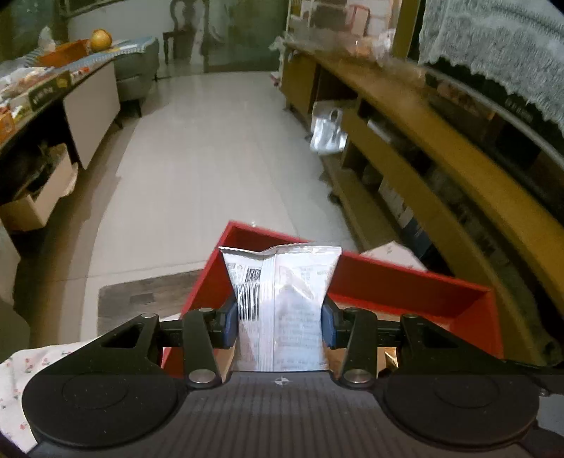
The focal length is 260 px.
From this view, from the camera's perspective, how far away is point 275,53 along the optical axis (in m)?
1.929

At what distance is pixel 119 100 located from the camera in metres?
1.021

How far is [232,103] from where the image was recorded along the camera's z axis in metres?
1.366

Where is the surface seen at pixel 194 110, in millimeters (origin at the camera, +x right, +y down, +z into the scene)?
(-484, -706, 1261)

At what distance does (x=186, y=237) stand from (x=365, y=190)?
495 millimetres

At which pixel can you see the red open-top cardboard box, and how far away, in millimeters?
[405, 282], 232 millimeters

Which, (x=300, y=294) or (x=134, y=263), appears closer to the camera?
(x=300, y=294)

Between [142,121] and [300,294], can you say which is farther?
[142,121]

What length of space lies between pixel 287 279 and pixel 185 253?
22.35 inches

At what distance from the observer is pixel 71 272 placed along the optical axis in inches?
21.27

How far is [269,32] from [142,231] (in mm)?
2142

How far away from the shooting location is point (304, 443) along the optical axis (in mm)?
39

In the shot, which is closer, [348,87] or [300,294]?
[300,294]

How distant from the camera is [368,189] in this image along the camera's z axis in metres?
0.677

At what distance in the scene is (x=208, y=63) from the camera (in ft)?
6.278

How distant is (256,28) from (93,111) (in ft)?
5.878

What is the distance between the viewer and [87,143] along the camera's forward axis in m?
0.685

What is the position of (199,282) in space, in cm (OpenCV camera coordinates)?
(-6.4, 3.2, 19.4)

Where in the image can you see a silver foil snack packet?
[282, 299]
